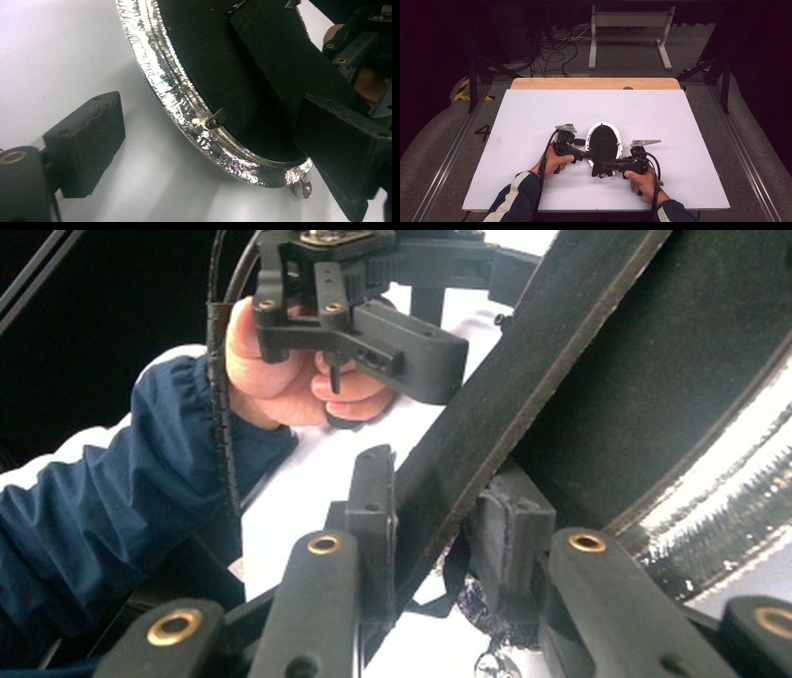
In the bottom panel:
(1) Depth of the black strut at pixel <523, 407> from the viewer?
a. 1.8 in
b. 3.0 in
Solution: b. 3.0 in
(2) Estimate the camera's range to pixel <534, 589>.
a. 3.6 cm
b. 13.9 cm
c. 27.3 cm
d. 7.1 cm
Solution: d. 7.1 cm
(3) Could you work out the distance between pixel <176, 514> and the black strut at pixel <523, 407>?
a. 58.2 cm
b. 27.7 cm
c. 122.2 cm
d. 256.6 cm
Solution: b. 27.7 cm
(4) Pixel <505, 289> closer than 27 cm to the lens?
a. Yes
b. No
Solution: a. Yes
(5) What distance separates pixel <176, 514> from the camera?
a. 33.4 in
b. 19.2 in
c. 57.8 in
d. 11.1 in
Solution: d. 11.1 in
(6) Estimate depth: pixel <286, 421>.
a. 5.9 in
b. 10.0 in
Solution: b. 10.0 in
